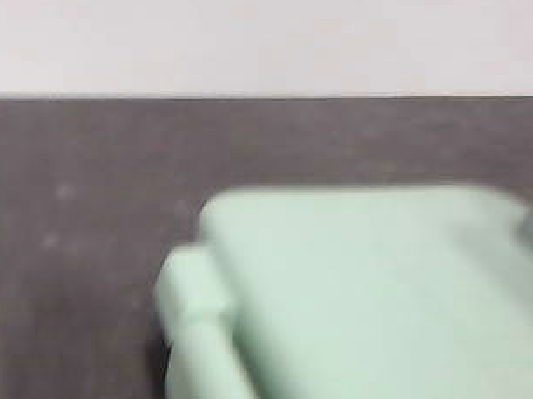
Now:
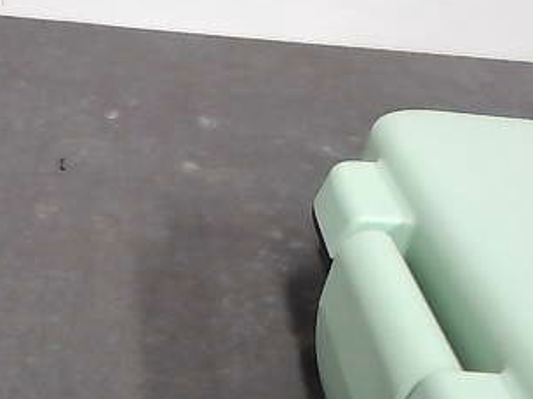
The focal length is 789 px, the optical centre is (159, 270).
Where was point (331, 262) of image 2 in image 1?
[170, 347]
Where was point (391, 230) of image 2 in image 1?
[218, 314]
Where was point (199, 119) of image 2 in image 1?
[57, 189]
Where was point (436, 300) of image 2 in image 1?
[258, 377]
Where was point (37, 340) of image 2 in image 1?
out of view
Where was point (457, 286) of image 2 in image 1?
[272, 366]
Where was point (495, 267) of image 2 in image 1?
[300, 347]
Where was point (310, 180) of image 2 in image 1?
[164, 243]
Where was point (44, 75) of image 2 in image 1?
out of view
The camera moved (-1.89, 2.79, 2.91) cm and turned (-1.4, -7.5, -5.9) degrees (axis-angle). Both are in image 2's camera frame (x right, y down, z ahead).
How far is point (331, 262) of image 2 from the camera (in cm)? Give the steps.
In image 1: (170, 347)
Lens distortion: small
With the camera's turn undone = (170, 347) rotated by (1.4, 7.5, 5.9) degrees = (267, 334)
Disparity in y = 334 - 262 = 72 px
Pixels from centre = 334 - 270 = 64 px
Depth = (focal length * move down - pixels from centre * move ahead) / disparity = (789 * 2.79 - 64 * 2.91) / 72 = (2201.31 - 186.24) / 72 = 2015.07 / 72 = 28.0 cm
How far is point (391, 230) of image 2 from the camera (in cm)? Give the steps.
In image 1: (218, 314)
Lens distortion: small
With the camera's turn undone = (218, 314) rotated by (1.4, 7.5, 5.9) degrees = (319, 307)
Disparity in y = 307 - 230 = 77 px
Pixels from centre = 307 - 270 = 37 px
Depth = (focal length * move down - pixels from centre * move ahead) / disparity = (789 * 2.79 - 37 * 2.91) / 77 = (2201.31 - 107.67) / 77 = 2093.64 / 77 = 27.2 cm
